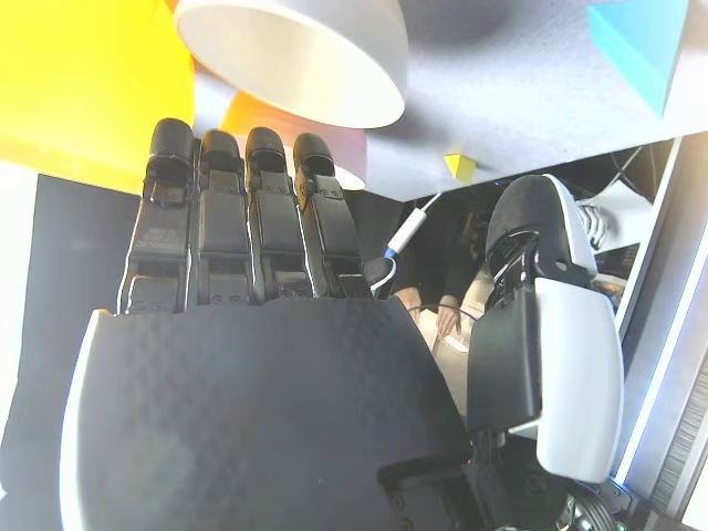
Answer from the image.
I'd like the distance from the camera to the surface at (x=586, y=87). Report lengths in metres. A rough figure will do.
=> About 0.22 metres
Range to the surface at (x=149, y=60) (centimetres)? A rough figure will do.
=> About 20 centimetres
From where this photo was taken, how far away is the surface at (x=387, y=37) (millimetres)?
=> About 148 millimetres
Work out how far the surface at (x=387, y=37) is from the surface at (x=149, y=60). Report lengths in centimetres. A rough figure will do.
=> About 14 centimetres
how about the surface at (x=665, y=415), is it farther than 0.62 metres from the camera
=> No
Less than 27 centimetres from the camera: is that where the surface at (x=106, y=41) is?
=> Yes
